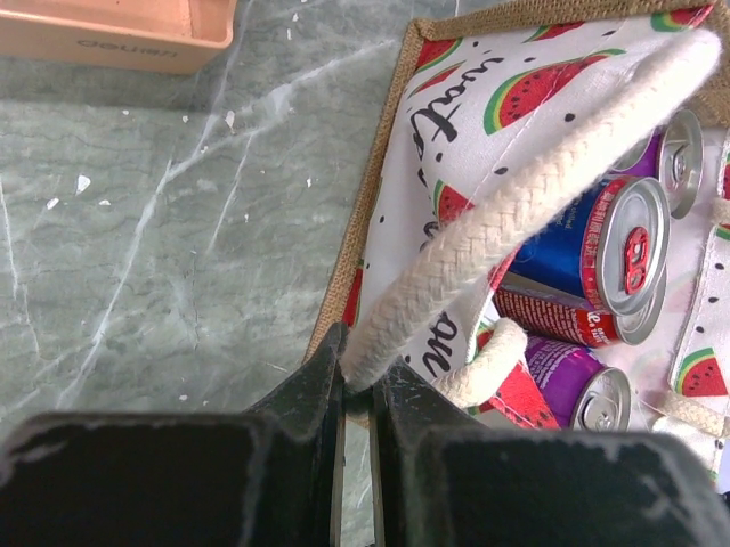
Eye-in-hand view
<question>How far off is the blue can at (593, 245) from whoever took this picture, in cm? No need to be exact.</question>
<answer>The depth of the blue can at (593, 245) is 15cm.</answer>
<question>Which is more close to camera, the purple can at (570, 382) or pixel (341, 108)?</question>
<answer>Of pixel (341, 108) and the purple can at (570, 382), the one nearer the lens is the purple can at (570, 382).</answer>
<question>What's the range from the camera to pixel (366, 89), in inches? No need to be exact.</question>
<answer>The camera is separated from pixel (366, 89) by 10in.</answer>
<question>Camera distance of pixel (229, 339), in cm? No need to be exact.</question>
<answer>The depth of pixel (229, 339) is 22cm.</answer>
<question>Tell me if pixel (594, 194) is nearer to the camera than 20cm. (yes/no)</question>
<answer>Yes.</answer>
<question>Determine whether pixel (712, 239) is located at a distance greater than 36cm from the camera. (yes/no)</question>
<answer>No.</answer>
